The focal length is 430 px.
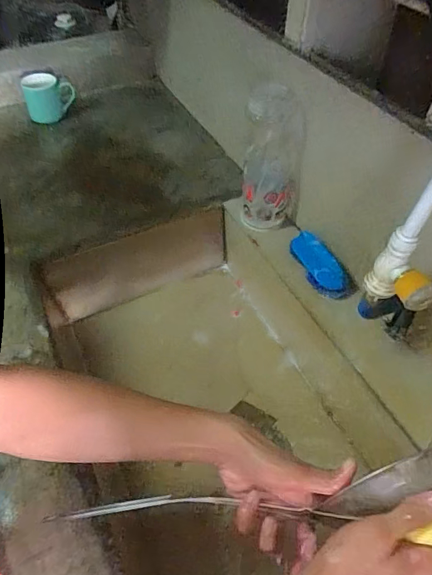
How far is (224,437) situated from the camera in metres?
0.417

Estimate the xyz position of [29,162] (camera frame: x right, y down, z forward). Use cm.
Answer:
(-42.4, -28.5, 98.0)

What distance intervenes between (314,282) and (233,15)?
0.486 metres

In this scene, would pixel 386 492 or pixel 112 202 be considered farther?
pixel 112 202

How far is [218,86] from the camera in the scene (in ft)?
3.370

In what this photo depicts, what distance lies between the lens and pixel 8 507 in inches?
19.47

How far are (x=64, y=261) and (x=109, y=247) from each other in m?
0.084

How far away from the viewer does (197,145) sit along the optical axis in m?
0.990

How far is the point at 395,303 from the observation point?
56.5 cm

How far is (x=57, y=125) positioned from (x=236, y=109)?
42.8cm

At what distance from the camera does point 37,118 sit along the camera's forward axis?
1026 millimetres

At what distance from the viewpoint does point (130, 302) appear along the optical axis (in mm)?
908

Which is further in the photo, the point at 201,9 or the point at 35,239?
the point at 201,9

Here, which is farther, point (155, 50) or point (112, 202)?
point (155, 50)

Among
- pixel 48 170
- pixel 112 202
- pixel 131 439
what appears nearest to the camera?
pixel 131 439

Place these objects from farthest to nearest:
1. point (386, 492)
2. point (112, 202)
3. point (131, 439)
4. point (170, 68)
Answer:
point (170, 68)
point (112, 202)
point (131, 439)
point (386, 492)

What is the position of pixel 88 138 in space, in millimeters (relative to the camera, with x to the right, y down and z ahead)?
(-293, -343, 994)

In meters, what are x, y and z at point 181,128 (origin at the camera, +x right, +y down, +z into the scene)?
(-0.082, -0.377, 1.022)

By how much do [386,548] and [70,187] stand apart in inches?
33.23

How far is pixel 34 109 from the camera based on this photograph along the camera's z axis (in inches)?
40.21

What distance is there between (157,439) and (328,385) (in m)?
0.458

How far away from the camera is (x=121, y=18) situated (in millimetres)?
1181

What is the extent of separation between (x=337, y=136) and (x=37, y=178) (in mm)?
644
